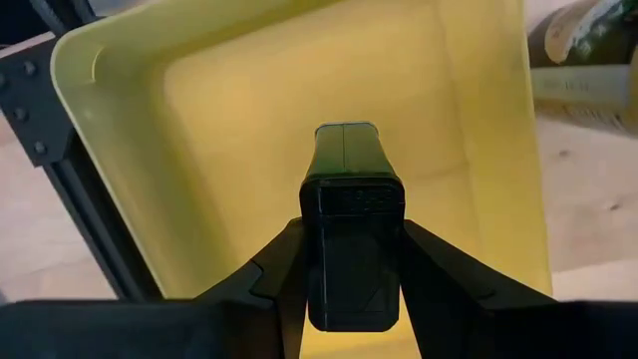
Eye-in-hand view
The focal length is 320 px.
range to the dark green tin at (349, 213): 0.092 m
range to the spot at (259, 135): 0.203 m
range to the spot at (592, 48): 0.126 m
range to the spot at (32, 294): 0.266 m
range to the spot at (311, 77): 0.189 m
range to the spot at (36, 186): 0.229 m
